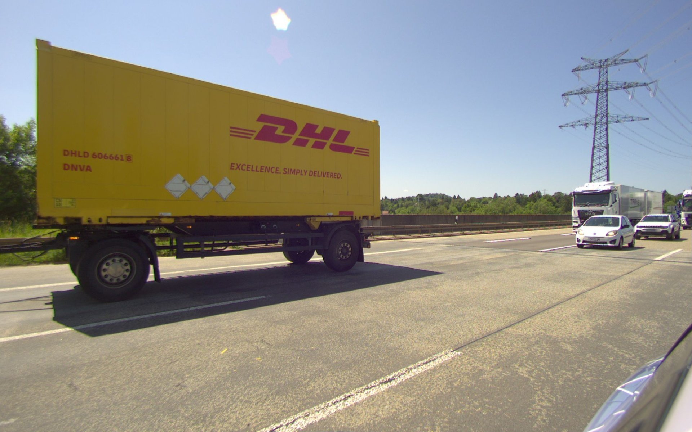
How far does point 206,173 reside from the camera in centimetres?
703

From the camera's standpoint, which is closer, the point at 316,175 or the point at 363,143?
the point at 316,175

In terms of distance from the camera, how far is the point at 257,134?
305 inches

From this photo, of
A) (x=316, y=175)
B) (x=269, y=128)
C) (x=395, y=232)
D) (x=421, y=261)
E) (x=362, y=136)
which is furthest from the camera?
(x=395, y=232)

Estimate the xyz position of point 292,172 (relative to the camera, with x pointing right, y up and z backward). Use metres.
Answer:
(-1.14, 0.88, -8.27)

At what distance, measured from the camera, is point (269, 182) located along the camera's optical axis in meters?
7.92

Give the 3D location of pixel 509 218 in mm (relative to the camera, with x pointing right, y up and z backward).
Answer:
(15894, -590, -33785)

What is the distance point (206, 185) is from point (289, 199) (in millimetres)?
1917

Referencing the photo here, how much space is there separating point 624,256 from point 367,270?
30.2ft

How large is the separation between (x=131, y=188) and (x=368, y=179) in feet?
19.0

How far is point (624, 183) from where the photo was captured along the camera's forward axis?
84.8 ft

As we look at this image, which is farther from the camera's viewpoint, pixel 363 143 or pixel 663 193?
pixel 663 193

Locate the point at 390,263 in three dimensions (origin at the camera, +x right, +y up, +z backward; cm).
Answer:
(147, -148, -1060)

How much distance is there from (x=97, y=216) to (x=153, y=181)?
3.37ft

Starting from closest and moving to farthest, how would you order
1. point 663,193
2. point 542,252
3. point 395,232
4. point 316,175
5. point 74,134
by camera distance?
1. point 74,134
2. point 316,175
3. point 542,252
4. point 395,232
5. point 663,193

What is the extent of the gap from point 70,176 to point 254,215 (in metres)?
3.25

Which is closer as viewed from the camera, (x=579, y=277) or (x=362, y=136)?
(x=579, y=277)

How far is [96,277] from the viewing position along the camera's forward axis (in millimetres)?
5904

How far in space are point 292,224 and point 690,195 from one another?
4454 cm

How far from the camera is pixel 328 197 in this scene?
29.4ft

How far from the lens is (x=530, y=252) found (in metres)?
13.5

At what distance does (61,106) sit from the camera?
558 centimetres

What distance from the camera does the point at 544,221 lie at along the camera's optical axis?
118ft
